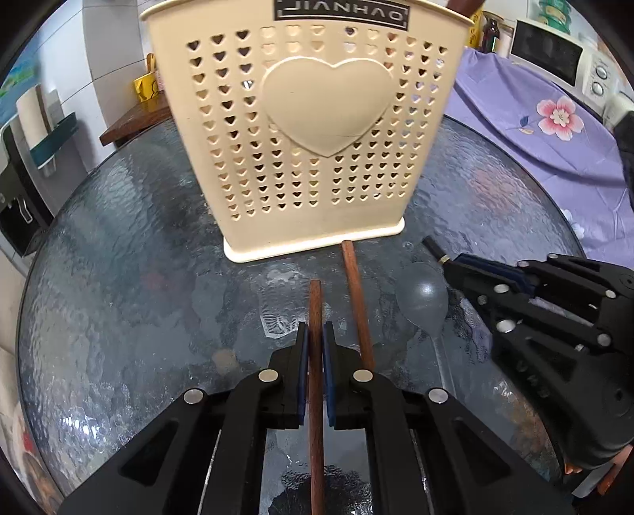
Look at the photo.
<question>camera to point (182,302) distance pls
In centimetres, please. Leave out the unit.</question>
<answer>14.2</answer>
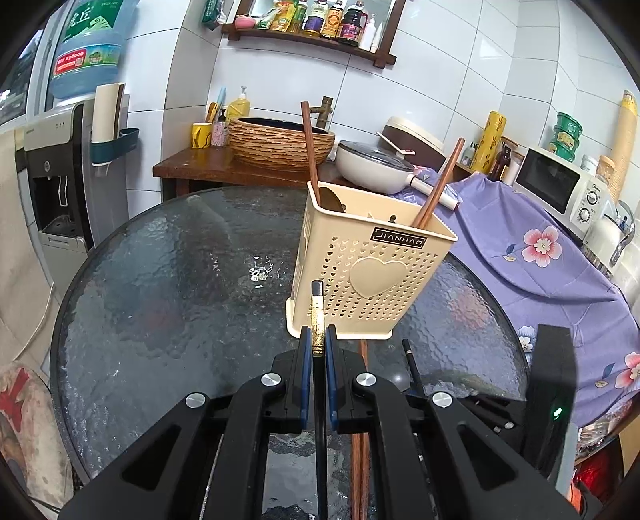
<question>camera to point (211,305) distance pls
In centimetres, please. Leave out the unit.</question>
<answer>27.3</answer>
